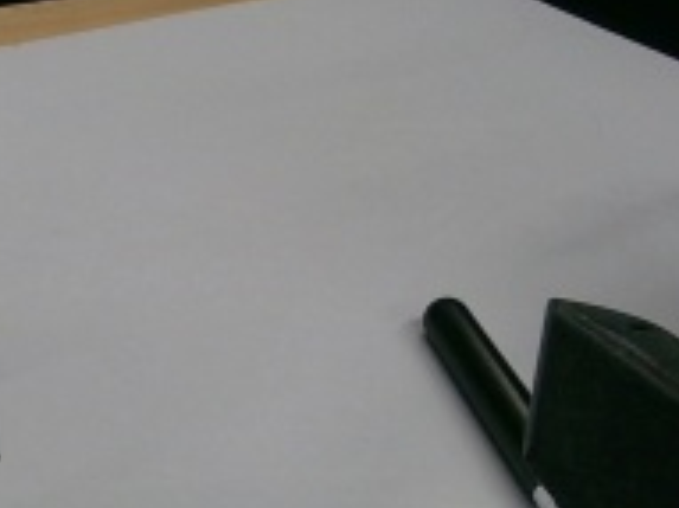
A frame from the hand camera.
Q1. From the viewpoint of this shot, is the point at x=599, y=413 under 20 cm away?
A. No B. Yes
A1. B. Yes

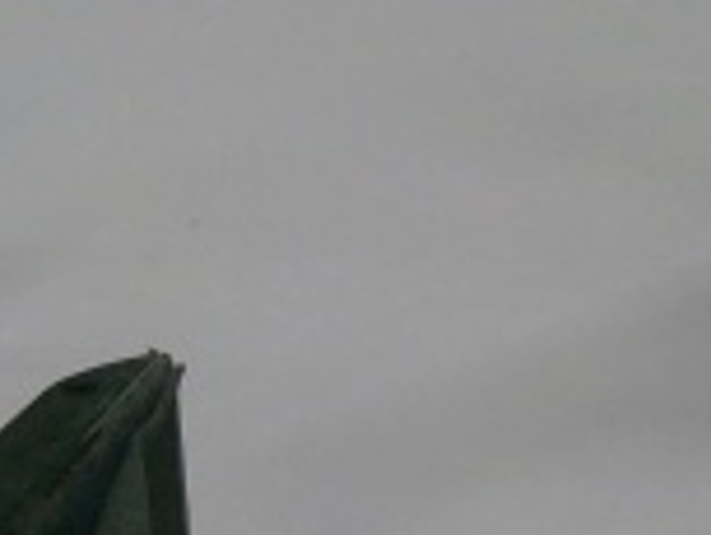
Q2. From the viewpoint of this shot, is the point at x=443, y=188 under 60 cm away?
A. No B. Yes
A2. B. Yes

